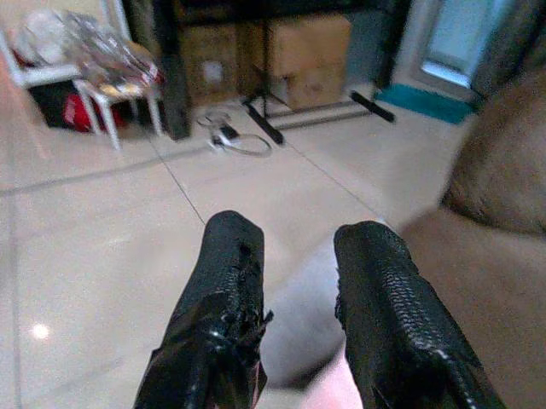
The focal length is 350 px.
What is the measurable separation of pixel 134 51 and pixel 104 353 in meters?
1.07

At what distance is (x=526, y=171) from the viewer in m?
0.57

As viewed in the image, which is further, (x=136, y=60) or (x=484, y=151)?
(x=136, y=60)

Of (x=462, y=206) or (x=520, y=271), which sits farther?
(x=462, y=206)

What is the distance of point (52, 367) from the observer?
0.81 meters

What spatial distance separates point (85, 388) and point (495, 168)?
95.2 centimetres

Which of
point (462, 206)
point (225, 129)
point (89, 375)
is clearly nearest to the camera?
point (462, 206)

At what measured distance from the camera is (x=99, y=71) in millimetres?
1310

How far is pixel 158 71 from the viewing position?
1.40 meters

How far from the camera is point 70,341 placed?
0.85m

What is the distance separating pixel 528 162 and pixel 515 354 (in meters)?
0.31

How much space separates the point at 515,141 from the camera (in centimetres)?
56.7

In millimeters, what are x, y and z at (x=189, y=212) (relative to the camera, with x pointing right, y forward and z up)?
(-294, 1212, -40)

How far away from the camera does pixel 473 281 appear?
0.52 m

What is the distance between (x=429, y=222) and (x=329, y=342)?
0.955ft

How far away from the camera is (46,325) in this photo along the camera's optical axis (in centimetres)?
88.3

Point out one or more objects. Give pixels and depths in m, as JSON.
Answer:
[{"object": "grey pillow", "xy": [300, 328], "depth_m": 0.632}]

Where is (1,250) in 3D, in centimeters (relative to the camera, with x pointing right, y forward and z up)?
(-83.5, 105.8, -15.2)
